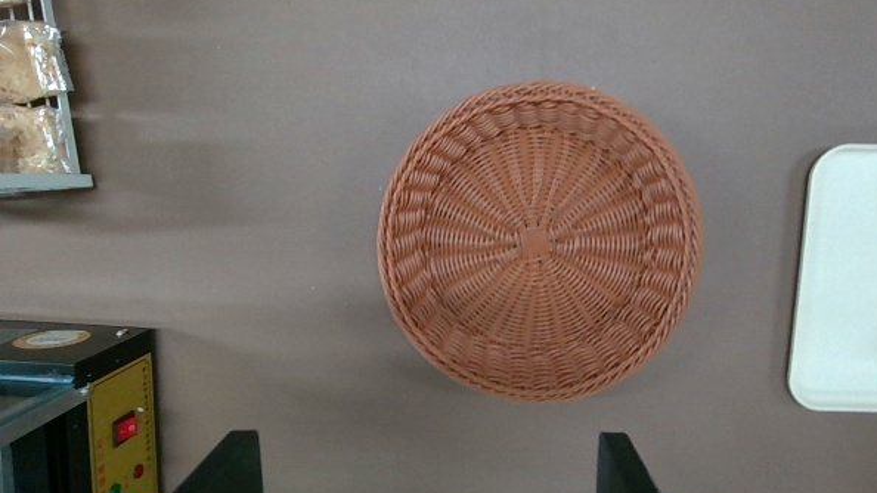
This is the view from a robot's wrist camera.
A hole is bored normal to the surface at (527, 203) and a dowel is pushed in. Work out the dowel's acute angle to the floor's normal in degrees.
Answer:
About 2 deg
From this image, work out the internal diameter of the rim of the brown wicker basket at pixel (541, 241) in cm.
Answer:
About 27.5 cm
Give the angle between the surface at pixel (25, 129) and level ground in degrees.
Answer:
About 14 deg
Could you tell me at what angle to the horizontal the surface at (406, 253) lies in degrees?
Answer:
About 54 deg
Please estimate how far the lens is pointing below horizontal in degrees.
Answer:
About 80 deg
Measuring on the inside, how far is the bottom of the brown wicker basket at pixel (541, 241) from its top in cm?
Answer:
About 4.5 cm
